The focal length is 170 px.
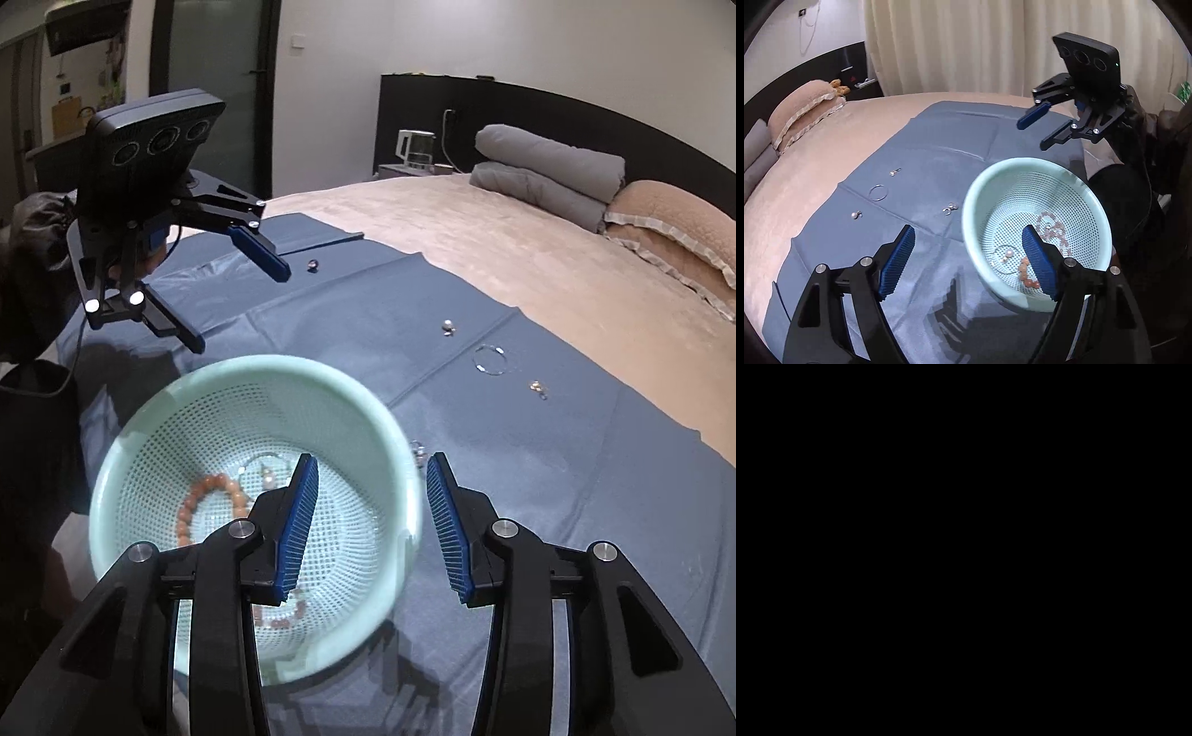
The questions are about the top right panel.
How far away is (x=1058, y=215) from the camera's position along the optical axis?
0.258 meters

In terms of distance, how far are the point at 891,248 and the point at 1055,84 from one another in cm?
27.8

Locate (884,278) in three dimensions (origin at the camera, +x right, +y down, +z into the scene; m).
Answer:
(-0.039, 0.045, 0.065)

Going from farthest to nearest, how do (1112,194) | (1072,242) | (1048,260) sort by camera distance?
(1112,194) > (1072,242) > (1048,260)

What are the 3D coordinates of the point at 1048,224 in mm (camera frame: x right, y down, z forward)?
(130, 69, 253)

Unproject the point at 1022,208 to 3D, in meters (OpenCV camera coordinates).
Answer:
(0.092, 0.044, 0.276)

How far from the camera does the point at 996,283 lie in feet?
0.449

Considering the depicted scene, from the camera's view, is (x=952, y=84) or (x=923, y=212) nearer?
(x=923, y=212)

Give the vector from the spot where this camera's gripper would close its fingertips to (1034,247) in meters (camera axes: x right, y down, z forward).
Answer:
(0.040, 0.004, -0.037)

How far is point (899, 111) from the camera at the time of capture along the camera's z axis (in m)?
0.660

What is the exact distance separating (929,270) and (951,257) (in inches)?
1.50

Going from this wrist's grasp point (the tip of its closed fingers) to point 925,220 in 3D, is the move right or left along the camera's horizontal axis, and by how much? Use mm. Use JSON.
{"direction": "left", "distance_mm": 71}

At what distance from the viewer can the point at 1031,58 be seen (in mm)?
853

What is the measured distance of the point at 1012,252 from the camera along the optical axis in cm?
22.9

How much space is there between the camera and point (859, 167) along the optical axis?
389 millimetres

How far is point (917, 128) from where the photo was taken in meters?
0.502

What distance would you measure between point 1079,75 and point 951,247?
304mm

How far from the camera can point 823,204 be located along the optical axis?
0.984 ft

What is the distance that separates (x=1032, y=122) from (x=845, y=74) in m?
1.942

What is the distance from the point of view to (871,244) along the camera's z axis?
24.5 cm

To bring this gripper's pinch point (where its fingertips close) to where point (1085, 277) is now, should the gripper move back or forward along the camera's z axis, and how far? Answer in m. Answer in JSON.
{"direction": "back", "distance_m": 0.073}

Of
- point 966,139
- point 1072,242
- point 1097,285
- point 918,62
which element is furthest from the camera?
point 918,62

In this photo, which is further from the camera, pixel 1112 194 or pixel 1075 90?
pixel 1112 194

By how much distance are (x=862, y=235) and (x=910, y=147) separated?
261 millimetres

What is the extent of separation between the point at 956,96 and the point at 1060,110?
1.545ft

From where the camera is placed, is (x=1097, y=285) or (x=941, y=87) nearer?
(x=1097, y=285)

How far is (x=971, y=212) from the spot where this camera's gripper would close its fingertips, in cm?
5.5
